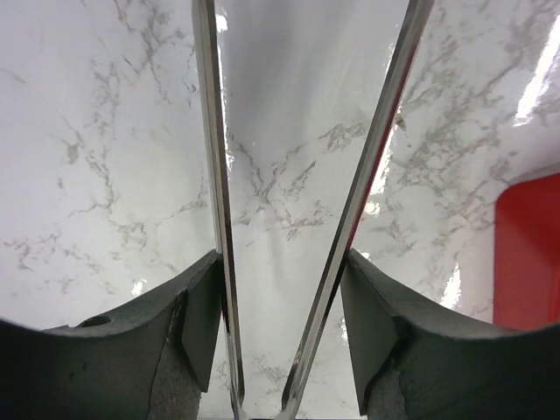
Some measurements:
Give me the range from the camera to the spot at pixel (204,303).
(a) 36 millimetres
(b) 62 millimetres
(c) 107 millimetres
(c) 107 millimetres
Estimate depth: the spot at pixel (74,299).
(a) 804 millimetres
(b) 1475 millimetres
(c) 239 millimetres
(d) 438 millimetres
(c) 239 millimetres
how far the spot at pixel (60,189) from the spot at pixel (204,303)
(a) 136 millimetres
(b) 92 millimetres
(a) 136 millimetres
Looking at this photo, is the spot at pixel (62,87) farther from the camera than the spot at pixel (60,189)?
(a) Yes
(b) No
(b) No
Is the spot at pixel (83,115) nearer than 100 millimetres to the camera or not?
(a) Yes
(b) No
(b) No
